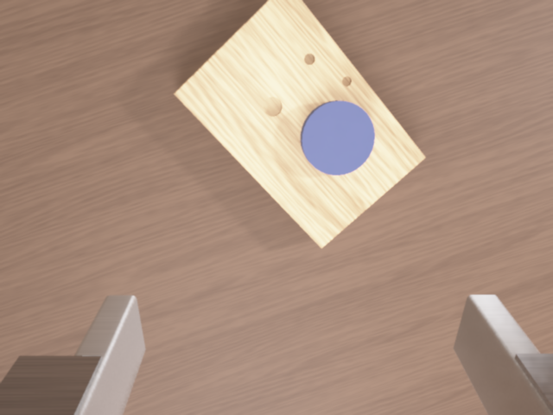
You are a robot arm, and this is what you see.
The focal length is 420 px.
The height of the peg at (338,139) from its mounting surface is 0.007m.
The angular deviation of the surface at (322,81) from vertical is 90 deg.
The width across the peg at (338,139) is 0.042m.
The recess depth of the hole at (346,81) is 0.003m.
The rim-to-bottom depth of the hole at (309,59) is 0.005m.
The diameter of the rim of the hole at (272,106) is 0.011m.
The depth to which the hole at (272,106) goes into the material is 0.004m.
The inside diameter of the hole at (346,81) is 0.005m.
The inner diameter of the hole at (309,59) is 0.006m.
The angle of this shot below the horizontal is 73 deg.
